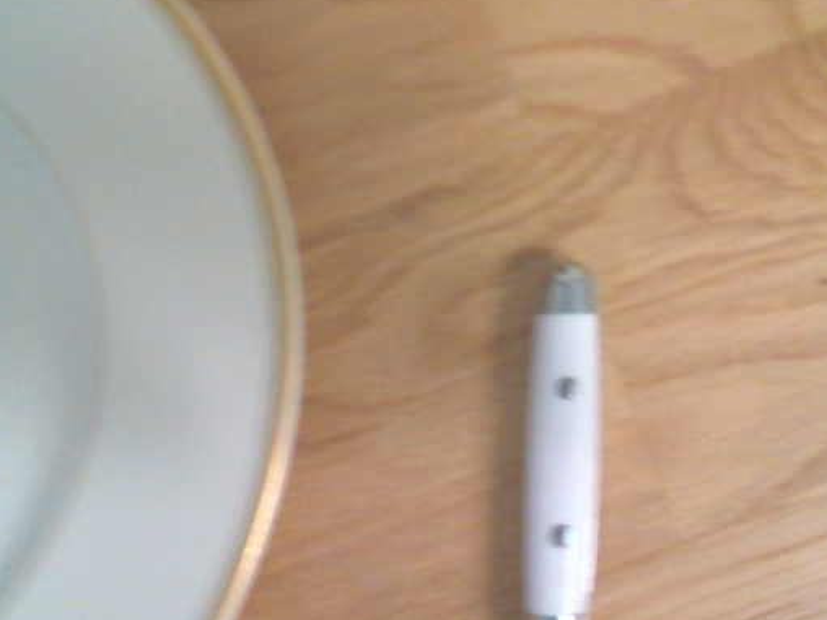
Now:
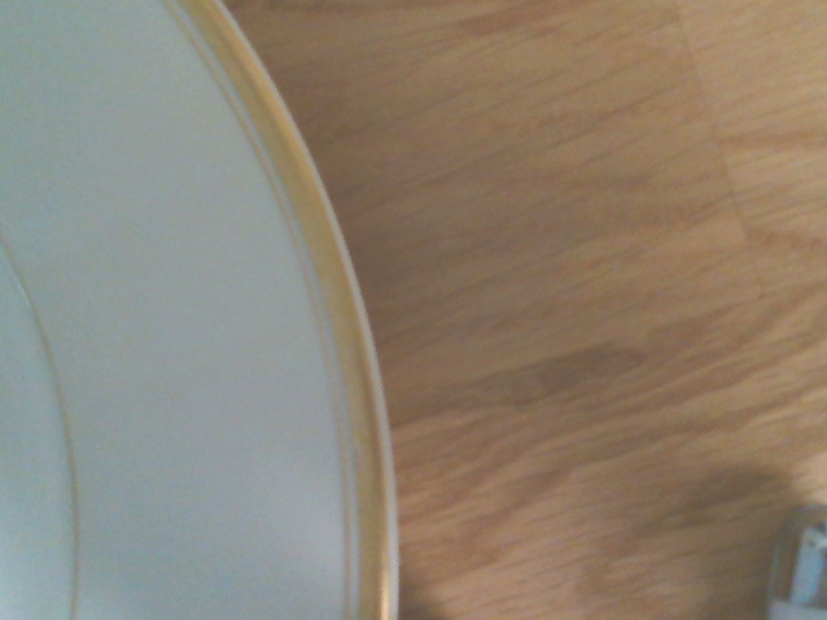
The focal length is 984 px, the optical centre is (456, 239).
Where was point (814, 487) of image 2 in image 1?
[567, 253]
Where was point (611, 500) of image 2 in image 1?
[443, 281]
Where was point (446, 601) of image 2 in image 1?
[339, 352]
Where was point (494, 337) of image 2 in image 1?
[358, 188]
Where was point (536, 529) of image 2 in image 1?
[398, 305]
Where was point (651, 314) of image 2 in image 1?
[458, 161]
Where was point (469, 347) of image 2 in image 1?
[343, 196]
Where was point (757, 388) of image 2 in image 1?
[529, 199]
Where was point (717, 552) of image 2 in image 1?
[513, 305]
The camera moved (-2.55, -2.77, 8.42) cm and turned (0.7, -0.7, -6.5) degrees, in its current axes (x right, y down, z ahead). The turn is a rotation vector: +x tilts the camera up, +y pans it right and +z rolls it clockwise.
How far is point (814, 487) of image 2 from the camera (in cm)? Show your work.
In image 1: (567, 253)
Lens distortion: small
Without the rotation = (567, 253) rotated by (-0.7, 0.7, 6.5) degrees = (576, 278)
Disparity in x = 576 - 814 = -238 px
Pixels from centre = 576 - 456 = 120 px
Depth = (focal length · move right - pixels from centre · move ahead) / disparity = (984 · (-2.55) - 120 · 8.42) / (-238) = (-2509.2 - 1010.4) / (-238) = -3519.6 / (-238) = 14.8 cm
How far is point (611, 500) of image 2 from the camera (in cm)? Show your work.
In image 1: (443, 281)
Lens distortion: small
Without the rotation = (443, 281) rotated by (-0.7, 0.7, 6.5) degrees = (450, 292)
Disparity in y = 292 - 500 = -208 px
Pixels from centre = 292 - 239 = 53 px
Depth = (focal length · move down - pixels from centre · move ahead) / disparity = (984 · (-2.77) - 53 · 8.42) / (-208) = (-2725.68 - 446.26) / (-208) = -3171.94 / (-208) = 15.2 cm
